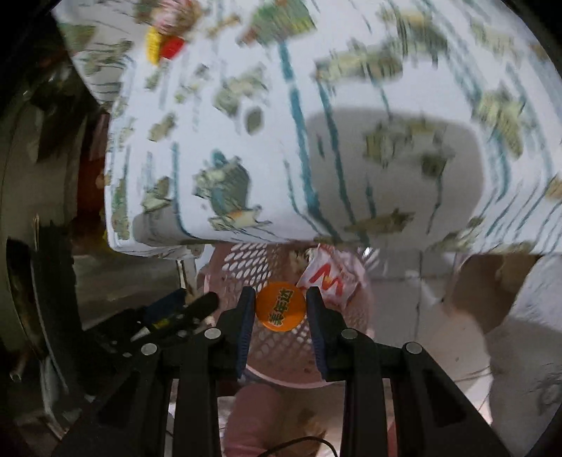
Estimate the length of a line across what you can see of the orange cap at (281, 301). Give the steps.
Real span ≈ 3.0 cm
Edge pixels: (281, 281), (281, 332)
Apparent span = 332 − 281 = 51 px
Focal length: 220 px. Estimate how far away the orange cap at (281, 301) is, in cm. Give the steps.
Depth = focal length × real span ÷ apparent span = 220 × 3.0 ÷ 51 = 12.9 cm
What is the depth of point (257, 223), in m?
0.131
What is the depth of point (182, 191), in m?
0.149
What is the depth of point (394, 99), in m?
0.082
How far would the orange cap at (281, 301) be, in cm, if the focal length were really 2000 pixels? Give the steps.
Depth = focal length × real span ÷ apparent span = 2000 × 3.0 ÷ 51 = 117.6 cm
